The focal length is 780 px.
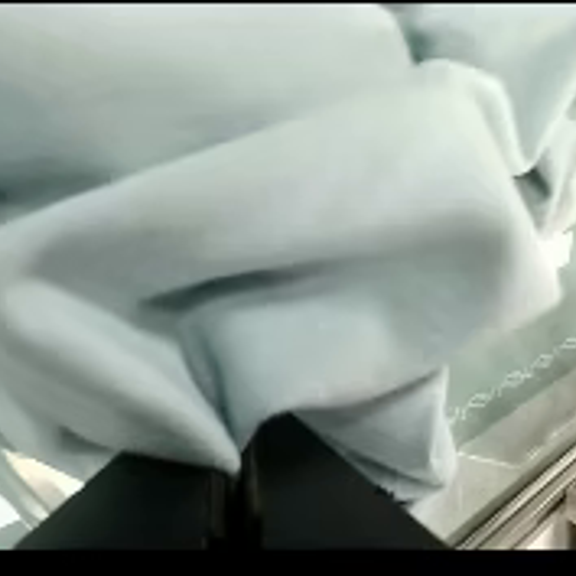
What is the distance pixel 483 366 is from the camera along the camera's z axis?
1.214 ft

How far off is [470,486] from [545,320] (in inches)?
3.72

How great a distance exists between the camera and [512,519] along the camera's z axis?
16.52 inches

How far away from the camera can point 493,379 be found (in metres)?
0.381

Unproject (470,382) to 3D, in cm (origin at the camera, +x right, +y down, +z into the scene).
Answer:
(8.3, 4.3, 36.2)

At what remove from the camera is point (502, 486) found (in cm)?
41.5

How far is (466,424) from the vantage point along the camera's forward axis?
1.209ft

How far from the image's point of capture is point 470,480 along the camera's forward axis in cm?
38.6

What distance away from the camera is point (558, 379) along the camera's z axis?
0.442m

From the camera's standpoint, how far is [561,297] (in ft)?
1.388

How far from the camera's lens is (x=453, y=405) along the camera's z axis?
1.161 ft

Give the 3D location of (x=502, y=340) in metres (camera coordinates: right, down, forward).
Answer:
(0.103, 0.025, 0.381)

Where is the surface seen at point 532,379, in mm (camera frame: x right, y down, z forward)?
(127, 48, 415)
